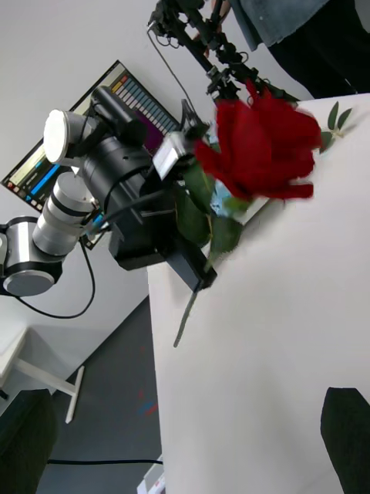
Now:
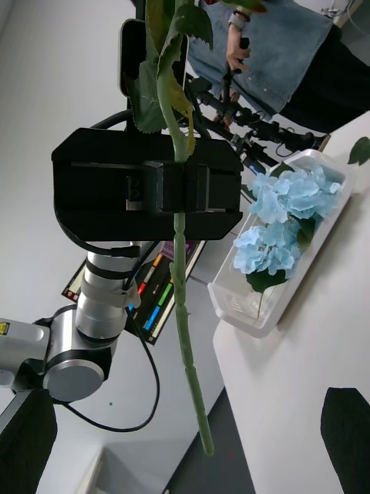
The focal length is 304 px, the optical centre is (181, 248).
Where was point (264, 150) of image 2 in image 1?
[237, 93]
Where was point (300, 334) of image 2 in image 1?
[217, 281]
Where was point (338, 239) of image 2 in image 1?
[268, 214]
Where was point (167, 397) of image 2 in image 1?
[95, 295]
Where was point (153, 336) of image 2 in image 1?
[92, 242]
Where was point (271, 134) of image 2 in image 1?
[248, 81]
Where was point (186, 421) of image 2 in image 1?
[108, 316]
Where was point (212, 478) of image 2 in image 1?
[123, 362]
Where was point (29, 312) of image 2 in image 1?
out of view
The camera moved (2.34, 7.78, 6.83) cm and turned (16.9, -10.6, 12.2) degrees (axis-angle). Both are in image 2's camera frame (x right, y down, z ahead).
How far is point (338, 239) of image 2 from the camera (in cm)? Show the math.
Same point in image 1: (268, 214)
Lens distortion: small
Without the rotation = (268, 214) rotated by (-16.9, 10.6, -12.2) degrees = (333, 279)
Shift in y = 279 − 239 = 40 px
Pixels from centre = 279 − 248 = 31 px
Depth = (focal length × move down − pixels from centre × move ahead) / shift = (304 × 7.78 − 31 × 6.83) / 40 = (2365.12 − 211.73) / 40 = 2153.39 / 40 = 53.8 cm
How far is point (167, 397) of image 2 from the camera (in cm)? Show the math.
Same point in image 1: (95, 295)
Lens distortion: small
Without the rotation = (95, 295) rotated by (-16.9, 10.6, -12.2) degrees = (170, 403)
Shift in y = 403 − 397 = 6 px, too small to triangulate
Estimated depth ≈ 261.7 cm
